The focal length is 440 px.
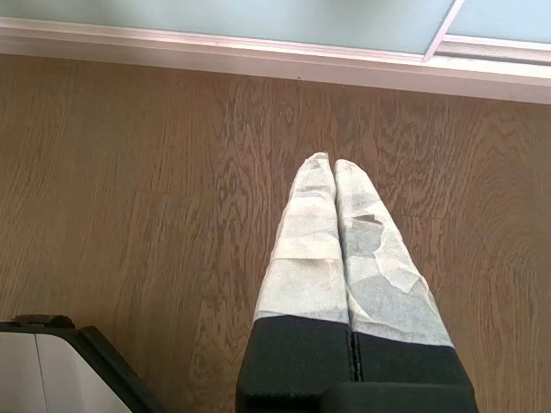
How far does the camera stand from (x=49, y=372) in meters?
0.426

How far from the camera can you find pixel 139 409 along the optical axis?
0.442 m

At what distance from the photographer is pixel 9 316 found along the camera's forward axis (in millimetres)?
691

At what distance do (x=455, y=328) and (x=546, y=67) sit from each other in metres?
0.433

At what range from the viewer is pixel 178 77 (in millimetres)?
767

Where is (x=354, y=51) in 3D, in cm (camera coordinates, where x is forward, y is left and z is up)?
(69.0, -12.7, 24.6)

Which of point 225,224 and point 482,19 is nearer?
point 482,19

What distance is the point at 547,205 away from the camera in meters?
0.716

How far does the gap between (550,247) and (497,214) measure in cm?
10.1

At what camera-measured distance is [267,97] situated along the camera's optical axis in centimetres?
75.7

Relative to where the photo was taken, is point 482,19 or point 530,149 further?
point 530,149

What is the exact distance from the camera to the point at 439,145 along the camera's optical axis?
73.6 cm

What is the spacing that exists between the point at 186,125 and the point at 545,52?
22.50 inches

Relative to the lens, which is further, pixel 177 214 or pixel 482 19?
pixel 177 214

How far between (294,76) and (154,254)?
14.91 inches

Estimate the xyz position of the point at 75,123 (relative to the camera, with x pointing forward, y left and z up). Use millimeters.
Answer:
(752, 337, 141)

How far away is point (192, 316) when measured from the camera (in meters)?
0.686

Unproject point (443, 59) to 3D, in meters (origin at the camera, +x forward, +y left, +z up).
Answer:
(0.678, -0.265, 0.231)

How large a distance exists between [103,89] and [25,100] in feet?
0.436

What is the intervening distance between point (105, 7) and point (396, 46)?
17.24 inches

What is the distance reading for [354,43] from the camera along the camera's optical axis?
670 mm
